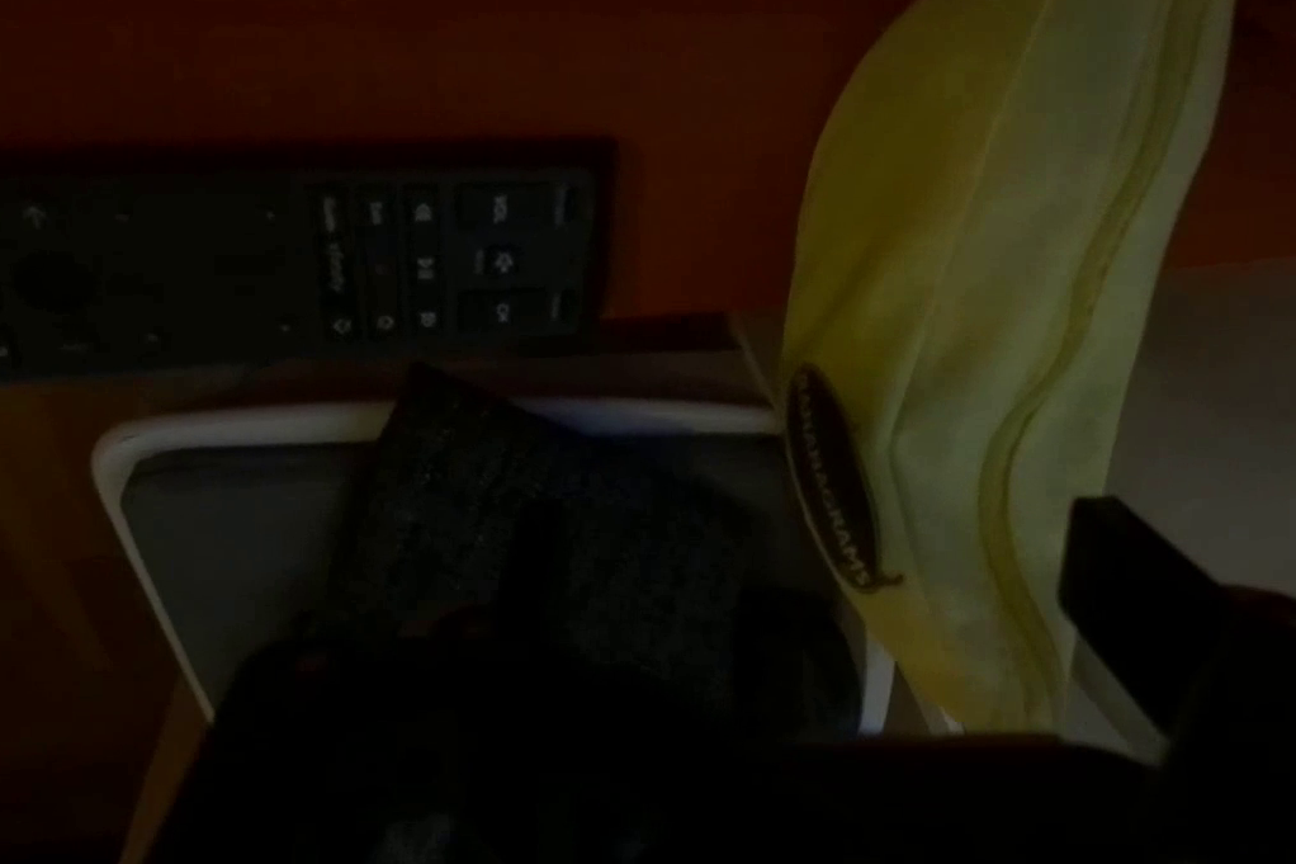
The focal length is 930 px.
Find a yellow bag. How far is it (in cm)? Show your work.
Position in the image: (983, 305)
Opposite edges: (796, 263), (1136, 349)
Span in pixels = √((1136 − 796)² + (349 − 263)²) = 351 px
True span ≈ 7.0 cm
Depth = focal length × true span ÷ span in pixels = 930 × 7.0 ÷ 351 = 18.5 cm
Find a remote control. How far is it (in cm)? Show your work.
Position in the image: (208, 263)
Opposite edges: (215, 149), (226, 362)
Span in pixels = √((226 − 215)² + (362 − 149)²) = 213 px
True span ≈ 4.2 cm
Depth = focal length × true span ÷ span in pixels = 930 × 4.2 ÷ 213 = 18.3 cm
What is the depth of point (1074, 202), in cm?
17.3
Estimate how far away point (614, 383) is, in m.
0.506
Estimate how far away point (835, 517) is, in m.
0.197
